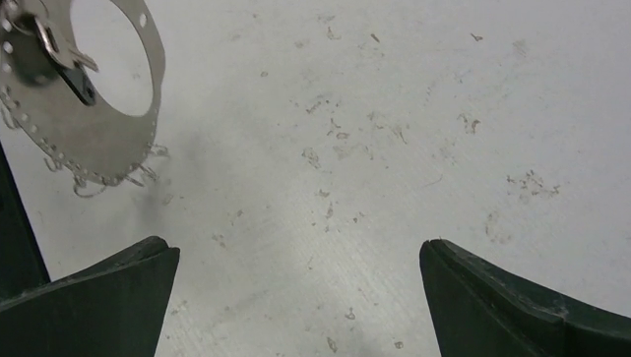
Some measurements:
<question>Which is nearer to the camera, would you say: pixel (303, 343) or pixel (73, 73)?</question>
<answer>Pixel (73, 73).</answer>
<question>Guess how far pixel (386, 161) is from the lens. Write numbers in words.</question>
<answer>Thirty-five centimetres.</answer>
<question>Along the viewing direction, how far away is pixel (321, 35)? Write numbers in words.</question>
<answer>Forty-one centimetres.</answer>
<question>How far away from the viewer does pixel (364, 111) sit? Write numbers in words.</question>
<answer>Thirty-seven centimetres.</answer>
